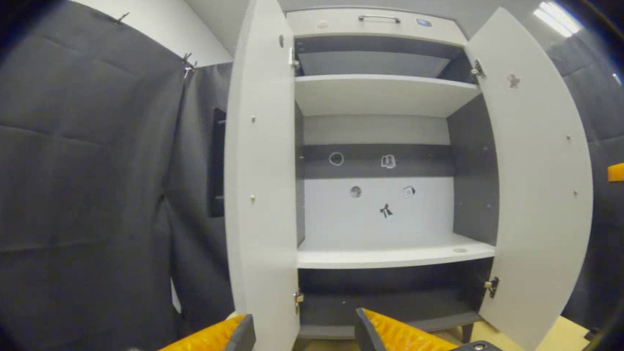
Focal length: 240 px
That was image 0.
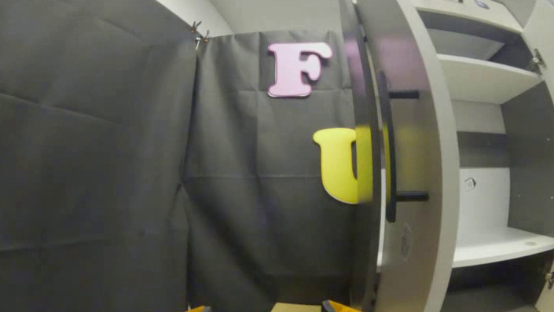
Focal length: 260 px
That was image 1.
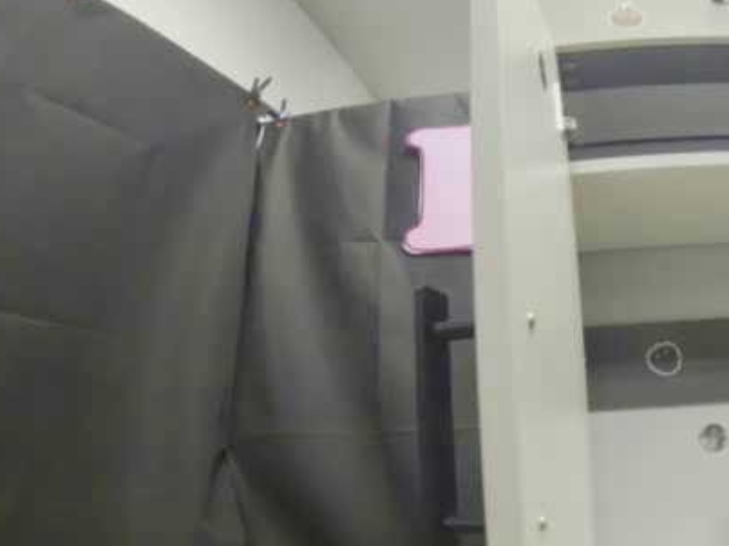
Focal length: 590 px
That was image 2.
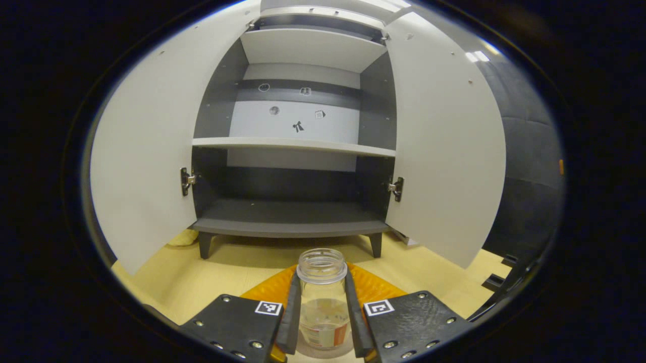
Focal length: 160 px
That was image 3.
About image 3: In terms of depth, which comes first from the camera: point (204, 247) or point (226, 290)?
Between point (204, 247) and point (226, 290), the one more in the foreground is point (226, 290).
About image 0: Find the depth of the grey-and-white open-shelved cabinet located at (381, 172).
The distance from the camera to the grey-and-white open-shelved cabinet located at (381, 172) comes out to 724 millimetres.
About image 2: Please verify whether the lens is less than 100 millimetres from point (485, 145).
no
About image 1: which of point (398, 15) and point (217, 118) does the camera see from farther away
Of the two, point (398, 15) and point (217, 118), the farther is point (217, 118).
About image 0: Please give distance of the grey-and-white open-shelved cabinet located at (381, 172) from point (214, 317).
The real-world distance between the grey-and-white open-shelved cabinet located at (381, 172) and point (214, 317) is approximately 1115 millimetres.
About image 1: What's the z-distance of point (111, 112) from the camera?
Point (111, 112) appears at a camera distance of 667 millimetres.
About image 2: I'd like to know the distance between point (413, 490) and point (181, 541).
The 3D distance between point (413, 490) and point (181, 541) comes to 439 millimetres.
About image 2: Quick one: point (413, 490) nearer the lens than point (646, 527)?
no
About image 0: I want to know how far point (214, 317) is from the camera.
The distance between the lens and point (214, 317) is 904 millimetres.
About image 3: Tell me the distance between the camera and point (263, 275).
Point (263, 275) appears at a camera distance of 313 millimetres.
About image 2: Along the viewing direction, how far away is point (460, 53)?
By my estimate, point (460, 53) is 3256 millimetres from the camera.
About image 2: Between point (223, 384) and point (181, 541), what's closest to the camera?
Of point (181, 541) and point (223, 384), the one nearer the lens is point (181, 541).
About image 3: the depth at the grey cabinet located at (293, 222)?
Looking through the camera, the grey cabinet located at (293, 222) is about 382 millimetres away.
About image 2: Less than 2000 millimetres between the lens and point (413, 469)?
yes
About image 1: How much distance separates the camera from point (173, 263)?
The estimated depth of point (173, 263) from the camera is 821 millimetres.
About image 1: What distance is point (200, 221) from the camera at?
In camera coordinates, point (200, 221) has a depth of 948 millimetres.
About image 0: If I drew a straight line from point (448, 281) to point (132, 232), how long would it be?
The direct distance between point (448, 281) and point (132, 232) works out to 1210 millimetres.
